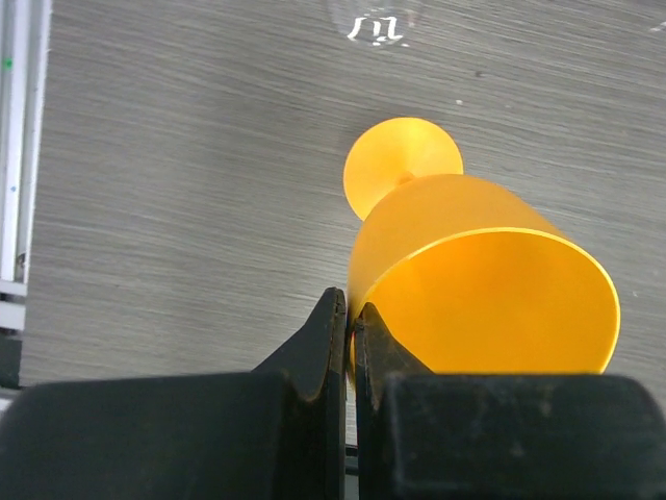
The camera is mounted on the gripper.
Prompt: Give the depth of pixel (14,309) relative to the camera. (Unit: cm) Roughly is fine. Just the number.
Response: 38

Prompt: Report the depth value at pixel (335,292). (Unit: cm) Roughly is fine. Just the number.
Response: 15

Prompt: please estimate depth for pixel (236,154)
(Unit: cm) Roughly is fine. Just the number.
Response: 34

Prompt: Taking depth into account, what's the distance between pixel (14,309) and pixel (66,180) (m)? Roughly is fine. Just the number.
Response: 0.12

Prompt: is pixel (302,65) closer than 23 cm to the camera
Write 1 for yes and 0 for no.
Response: 0

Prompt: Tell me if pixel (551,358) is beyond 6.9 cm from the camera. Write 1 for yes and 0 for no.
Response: 1

